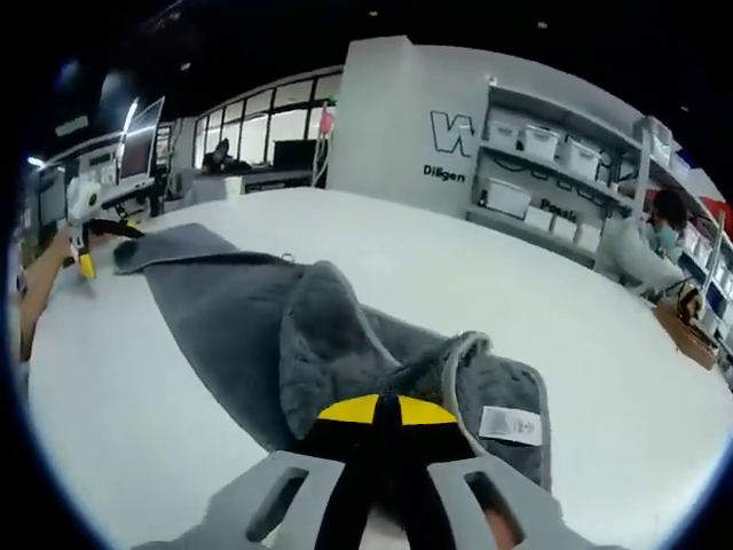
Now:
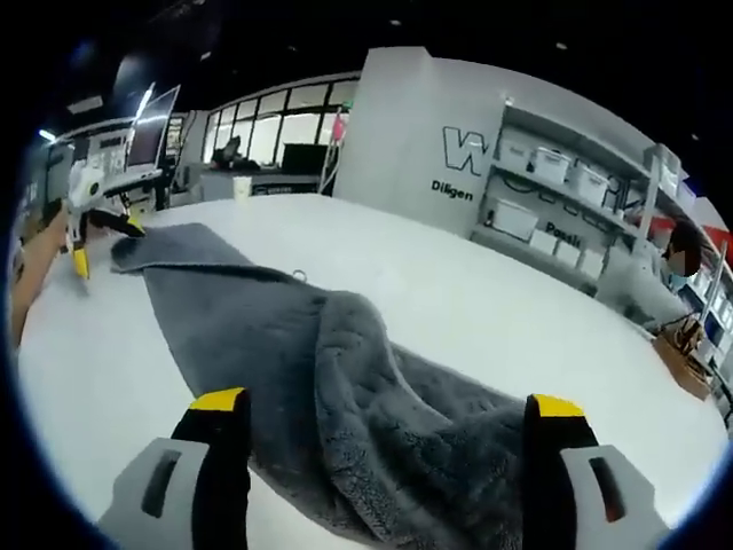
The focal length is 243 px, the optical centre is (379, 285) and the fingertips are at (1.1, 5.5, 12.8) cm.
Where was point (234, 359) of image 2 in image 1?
[221, 330]
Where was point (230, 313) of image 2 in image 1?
[221, 294]
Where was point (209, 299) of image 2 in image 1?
[202, 285]
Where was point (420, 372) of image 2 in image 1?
[397, 333]
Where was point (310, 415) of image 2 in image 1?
[276, 368]
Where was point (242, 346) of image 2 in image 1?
[228, 319]
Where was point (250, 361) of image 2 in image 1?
[234, 330]
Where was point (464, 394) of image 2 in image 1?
[431, 347]
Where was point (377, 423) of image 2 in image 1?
[338, 372]
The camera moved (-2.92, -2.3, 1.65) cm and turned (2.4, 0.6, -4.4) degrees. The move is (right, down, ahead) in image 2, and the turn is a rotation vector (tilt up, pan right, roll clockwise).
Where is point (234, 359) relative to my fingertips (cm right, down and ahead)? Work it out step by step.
Same point in image 1: (221, 330)
Lens distortion: too large to triangulate
Depth: about 16.8 cm
Right of the camera: about -12.0 cm
Down from the camera: about 6.1 cm
Offset = (right, down, depth) - fingertips = (-12.0, 6.1, 16.8) - (1.1, 5.5, 12.8) = (-13.1, 0.6, 4.0) cm
Between the fingers? no
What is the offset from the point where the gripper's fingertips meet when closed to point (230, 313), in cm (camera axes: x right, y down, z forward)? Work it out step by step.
Same point in image 1: (221, 294)
Lens distortion: too large to triangulate
Depth: about 21.4 cm
Right of the camera: about -15.2 cm
Down from the camera: about 2.8 cm
Offset = (right, down, depth) - fingertips = (-15.2, 2.8, 21.4) - (1.1, 5.5, 12.8) = (-16.3, -2.7, 8.6) cm
Between the fingers? no
